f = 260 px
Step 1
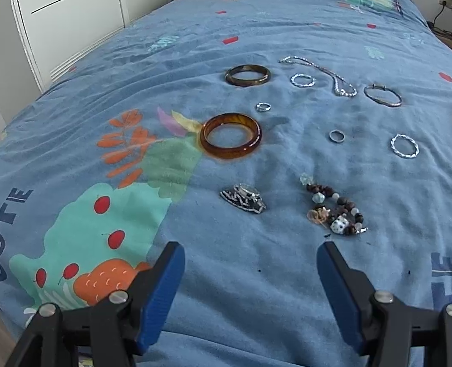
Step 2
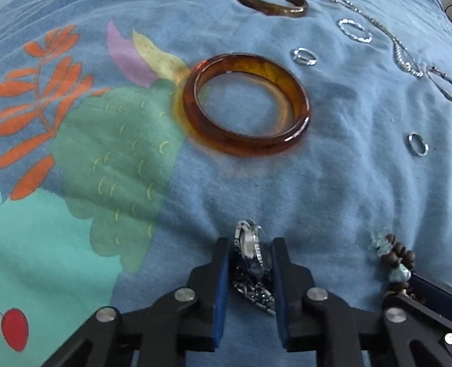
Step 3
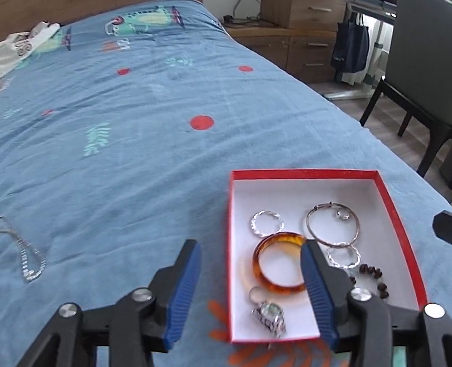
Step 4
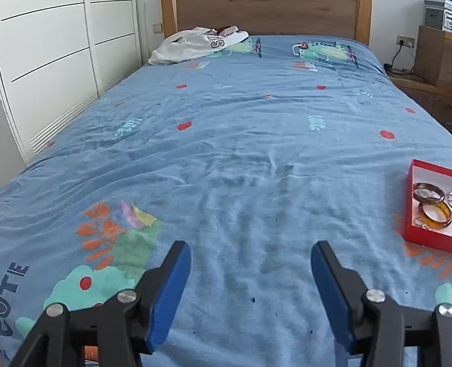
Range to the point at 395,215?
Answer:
36.8 centimeters
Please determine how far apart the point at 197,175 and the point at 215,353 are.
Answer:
32.5 centimeters
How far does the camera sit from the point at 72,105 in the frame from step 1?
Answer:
44.9 centimeters
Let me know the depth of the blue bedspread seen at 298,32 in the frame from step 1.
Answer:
56.6 centimeters
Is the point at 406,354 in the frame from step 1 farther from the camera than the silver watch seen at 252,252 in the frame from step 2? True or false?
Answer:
False
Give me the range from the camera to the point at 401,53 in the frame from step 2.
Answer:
21.4 centimeters
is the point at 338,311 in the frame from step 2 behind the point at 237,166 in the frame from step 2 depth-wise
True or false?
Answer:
False
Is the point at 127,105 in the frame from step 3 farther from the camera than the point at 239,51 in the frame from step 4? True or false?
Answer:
False
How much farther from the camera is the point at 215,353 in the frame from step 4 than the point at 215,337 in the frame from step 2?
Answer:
18.3 centimeters
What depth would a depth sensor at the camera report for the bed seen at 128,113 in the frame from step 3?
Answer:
49.6 centimeters
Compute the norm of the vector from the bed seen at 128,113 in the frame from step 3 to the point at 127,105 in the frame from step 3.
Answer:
3.6 centimeters
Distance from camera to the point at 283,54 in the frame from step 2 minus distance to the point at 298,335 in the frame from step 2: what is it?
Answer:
10.6 centimeters
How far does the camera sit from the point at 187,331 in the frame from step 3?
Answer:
21.9 centimeters
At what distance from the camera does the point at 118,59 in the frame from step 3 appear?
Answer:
75.5 centimeters
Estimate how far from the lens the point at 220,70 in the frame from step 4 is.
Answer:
112.8 centimeters
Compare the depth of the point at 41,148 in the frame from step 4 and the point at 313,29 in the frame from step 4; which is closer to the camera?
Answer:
The point at 41,148 in the frame from step 4
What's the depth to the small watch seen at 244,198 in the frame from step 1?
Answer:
26.0 centimeters
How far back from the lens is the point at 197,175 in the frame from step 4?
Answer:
49.6 centimeters
